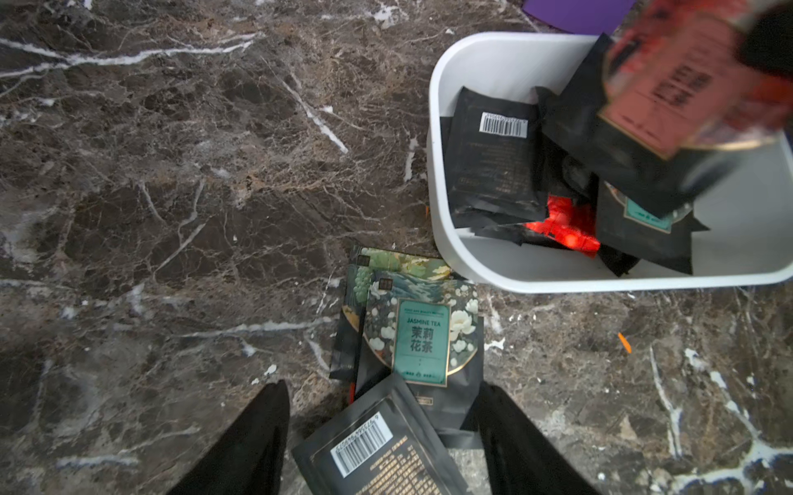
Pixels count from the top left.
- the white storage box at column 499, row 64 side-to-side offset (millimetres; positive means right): 84
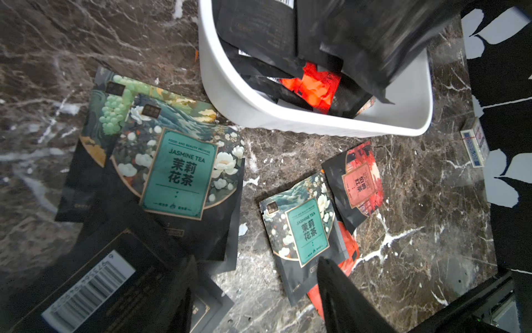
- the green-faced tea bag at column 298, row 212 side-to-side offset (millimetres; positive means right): 35
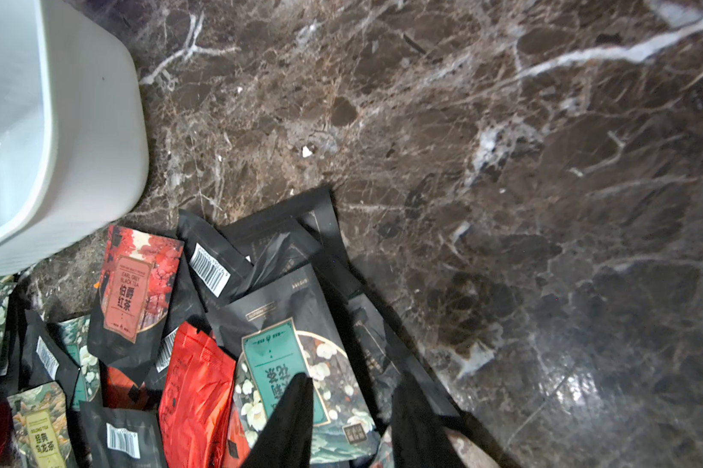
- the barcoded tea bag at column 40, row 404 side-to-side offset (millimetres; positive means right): -250
